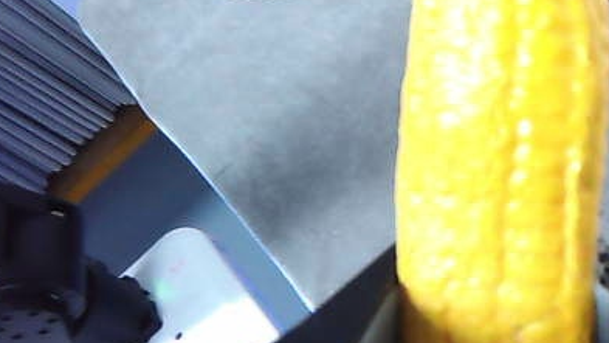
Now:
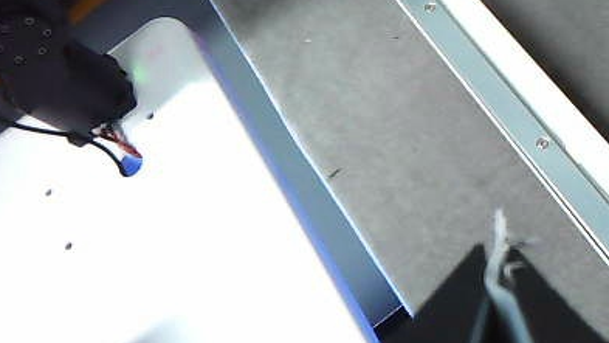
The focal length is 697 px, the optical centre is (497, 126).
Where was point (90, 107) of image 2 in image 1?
[114, 337]
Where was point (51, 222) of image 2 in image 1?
out of view
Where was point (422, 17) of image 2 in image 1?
hidden
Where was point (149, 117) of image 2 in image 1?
[177, 337]
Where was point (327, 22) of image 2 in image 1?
[353, 211]
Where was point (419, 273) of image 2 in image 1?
out of view
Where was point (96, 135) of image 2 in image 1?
out of view
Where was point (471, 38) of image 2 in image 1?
hidden
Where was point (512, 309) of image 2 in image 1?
on the gripper
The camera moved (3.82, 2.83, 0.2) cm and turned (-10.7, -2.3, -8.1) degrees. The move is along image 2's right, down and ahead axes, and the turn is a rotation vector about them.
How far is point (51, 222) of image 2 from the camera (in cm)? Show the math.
In image 1: out of view, so can't triangulate
Estimated depth: about 50.1 cm
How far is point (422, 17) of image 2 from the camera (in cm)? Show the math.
In image 1: hidden, so can't triangulate
Estimated depth: about 43.4 cm
